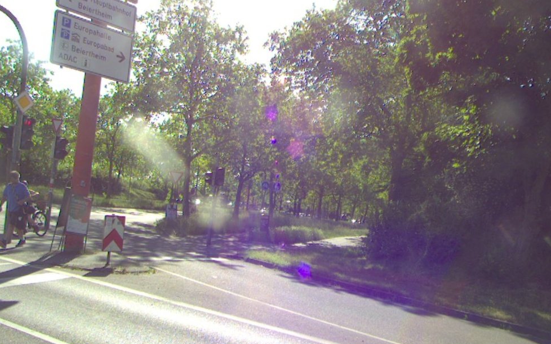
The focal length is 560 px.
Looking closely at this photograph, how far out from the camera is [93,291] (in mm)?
8749

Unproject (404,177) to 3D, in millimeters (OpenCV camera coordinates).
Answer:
(7682, 329, 33144)

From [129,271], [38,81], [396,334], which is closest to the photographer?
[396,334]

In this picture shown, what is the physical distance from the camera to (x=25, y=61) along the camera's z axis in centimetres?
4090

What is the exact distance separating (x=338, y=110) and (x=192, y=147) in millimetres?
10679

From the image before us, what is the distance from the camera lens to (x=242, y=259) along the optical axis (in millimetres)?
17787

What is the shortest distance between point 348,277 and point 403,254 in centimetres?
321

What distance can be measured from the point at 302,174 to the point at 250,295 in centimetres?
2011

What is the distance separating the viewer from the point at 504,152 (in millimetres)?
12809

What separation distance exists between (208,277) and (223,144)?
72.2 feet

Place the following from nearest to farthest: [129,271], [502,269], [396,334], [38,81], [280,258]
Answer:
[396,334] < [129,271] < [502,269] < [280,258] < [38,81]

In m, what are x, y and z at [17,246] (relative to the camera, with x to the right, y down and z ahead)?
(-6.26, 1.76, 13.43)

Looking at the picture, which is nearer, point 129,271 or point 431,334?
point 431,334

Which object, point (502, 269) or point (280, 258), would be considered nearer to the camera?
point (502, 269)

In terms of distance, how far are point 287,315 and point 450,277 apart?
7214mm

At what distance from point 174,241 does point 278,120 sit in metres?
12.5

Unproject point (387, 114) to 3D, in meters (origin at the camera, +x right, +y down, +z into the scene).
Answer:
(6.53, -3.23, 32.83)

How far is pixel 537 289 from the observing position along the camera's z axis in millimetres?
12979

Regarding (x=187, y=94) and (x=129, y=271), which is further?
(x=187, y=94)

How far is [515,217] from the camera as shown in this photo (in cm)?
1559

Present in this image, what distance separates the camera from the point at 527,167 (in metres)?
12.7

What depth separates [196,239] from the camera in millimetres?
24608

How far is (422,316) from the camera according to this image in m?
10.7
